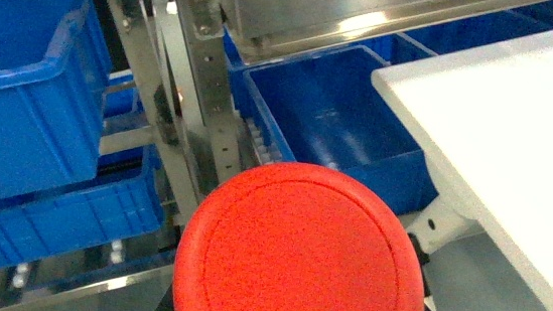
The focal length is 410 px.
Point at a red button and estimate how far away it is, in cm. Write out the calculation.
Pixel: (299, 275)
Endpoints: (174, 270), (420, 270)
Apparent span = 420 - 174 = 246 px
Real span ≈ 3.9 cm
Distance from the camera = focal length * real span / apparent span = 410 * 3.9 / 246 = 6.5 cm
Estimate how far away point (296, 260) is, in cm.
6.5
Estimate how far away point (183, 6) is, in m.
0.543
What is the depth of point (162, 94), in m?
0.586
